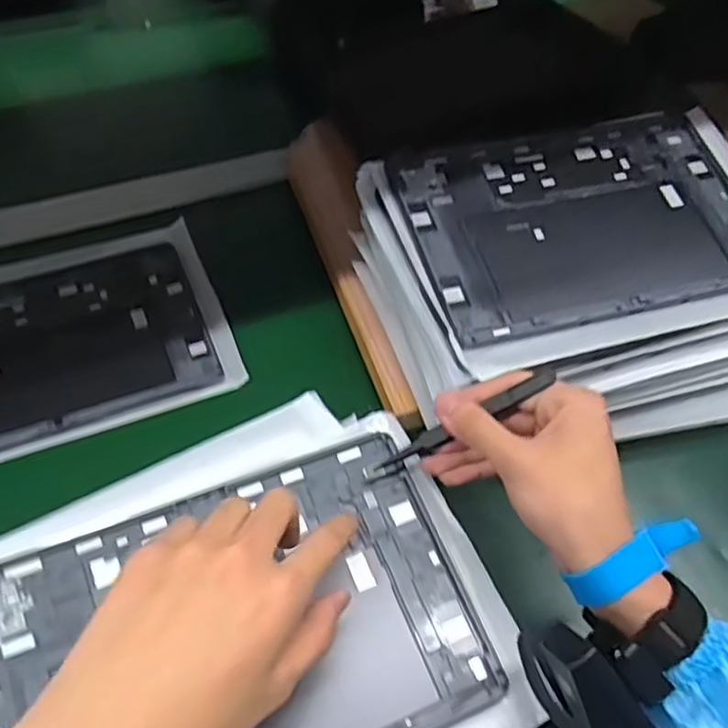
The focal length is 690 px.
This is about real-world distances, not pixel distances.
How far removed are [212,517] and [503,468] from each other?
0.147m

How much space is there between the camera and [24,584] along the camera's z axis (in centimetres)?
35.9

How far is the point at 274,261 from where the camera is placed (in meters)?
0.733

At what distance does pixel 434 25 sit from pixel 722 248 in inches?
25.69

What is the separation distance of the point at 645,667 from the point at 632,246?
30.6cm

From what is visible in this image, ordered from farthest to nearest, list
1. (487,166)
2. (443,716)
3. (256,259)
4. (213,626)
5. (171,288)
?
(256,259) > (171,288) > (487,166) > (443,716) > (213,626)

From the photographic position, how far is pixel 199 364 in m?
0.565

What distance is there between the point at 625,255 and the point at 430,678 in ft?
1.066

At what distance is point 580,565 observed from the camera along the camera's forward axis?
330mm

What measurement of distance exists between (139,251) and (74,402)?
0.163 metres

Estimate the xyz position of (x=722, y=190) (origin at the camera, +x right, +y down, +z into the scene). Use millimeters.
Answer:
(274, -131, 529)

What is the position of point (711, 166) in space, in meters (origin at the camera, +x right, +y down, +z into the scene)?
(0.270, -0.151, 0.540)

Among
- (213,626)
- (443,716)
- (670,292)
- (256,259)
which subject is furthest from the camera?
(256,259)

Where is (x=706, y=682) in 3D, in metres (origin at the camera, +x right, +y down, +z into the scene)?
(0.169, 0.157, 0.315)

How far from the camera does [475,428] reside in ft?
1.185

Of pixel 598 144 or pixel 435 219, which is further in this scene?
pixel 598 144

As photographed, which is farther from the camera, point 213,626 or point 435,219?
point 435,219

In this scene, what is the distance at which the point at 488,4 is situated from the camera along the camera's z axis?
930mm

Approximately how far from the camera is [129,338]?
583mm

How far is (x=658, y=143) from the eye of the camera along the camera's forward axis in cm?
55.5

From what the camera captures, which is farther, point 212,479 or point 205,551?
point 212,479

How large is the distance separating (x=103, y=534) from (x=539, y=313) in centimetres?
30.1

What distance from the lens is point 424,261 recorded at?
0.467 m
